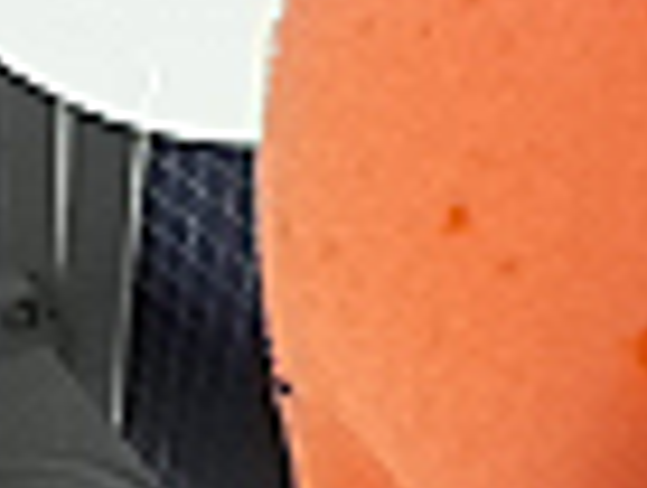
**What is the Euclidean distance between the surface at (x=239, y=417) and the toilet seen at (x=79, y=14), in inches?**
35.7 in

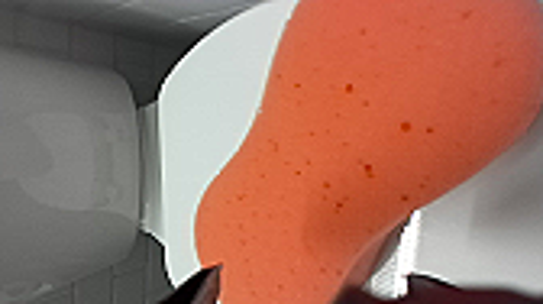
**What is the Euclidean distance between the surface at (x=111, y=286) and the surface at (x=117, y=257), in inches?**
8.4 in

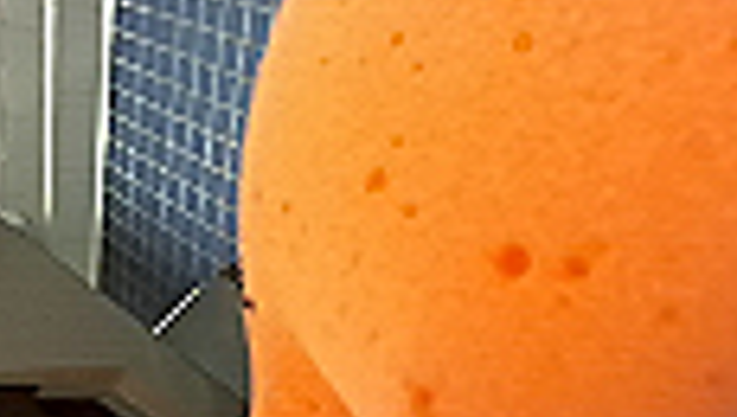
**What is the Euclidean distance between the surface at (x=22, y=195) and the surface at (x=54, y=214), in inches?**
3.0 in

